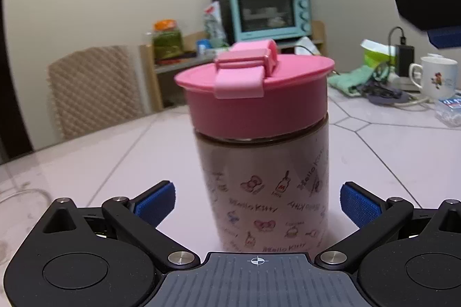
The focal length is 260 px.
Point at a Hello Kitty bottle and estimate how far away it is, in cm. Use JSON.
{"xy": [259, 103], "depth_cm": 10.9}
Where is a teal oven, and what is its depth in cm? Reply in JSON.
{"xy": [255, 11], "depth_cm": 115.3}
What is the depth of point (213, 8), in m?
1.101
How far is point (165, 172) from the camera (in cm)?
30.9
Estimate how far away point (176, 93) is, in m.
1.232
